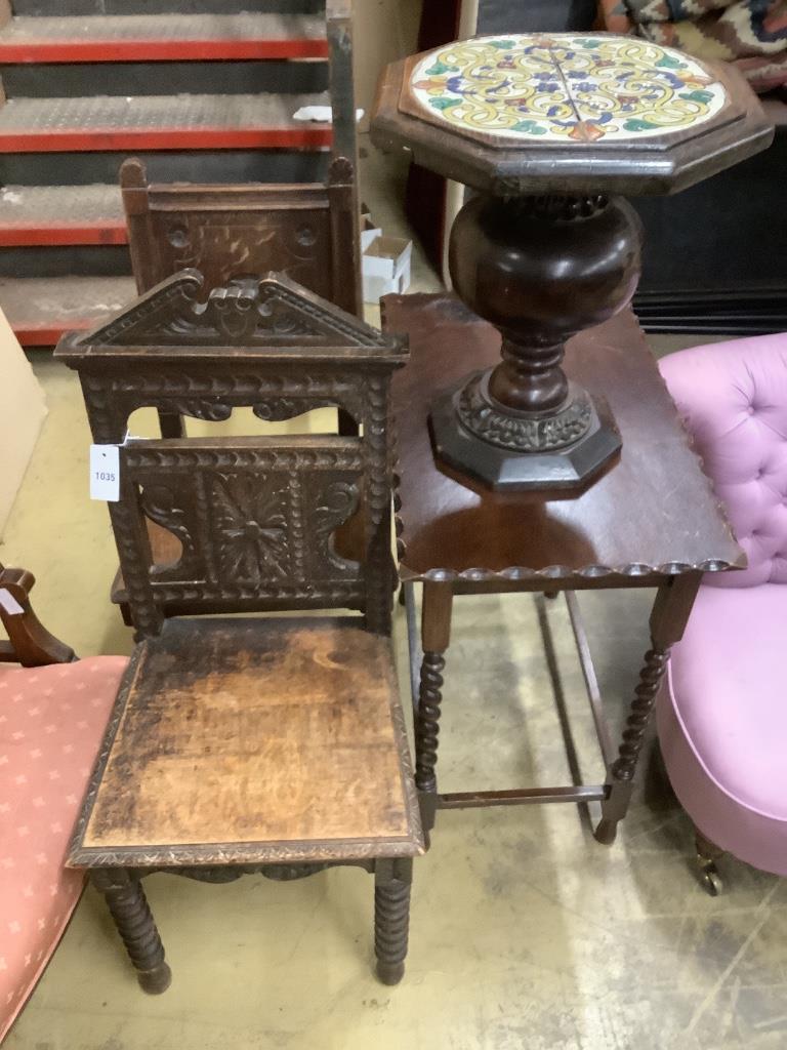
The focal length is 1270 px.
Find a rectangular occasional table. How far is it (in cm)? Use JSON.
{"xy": [551, 529], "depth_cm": 163.0}
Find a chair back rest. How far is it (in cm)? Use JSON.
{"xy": [246, 479], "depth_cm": 165.2}
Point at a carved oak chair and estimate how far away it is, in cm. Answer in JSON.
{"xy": [251, 543], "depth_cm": 171.4}
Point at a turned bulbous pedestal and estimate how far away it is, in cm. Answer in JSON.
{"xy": [554, 215], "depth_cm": 152.2}
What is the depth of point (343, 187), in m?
1.917
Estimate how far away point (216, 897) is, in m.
1.993
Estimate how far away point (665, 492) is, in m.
1.682
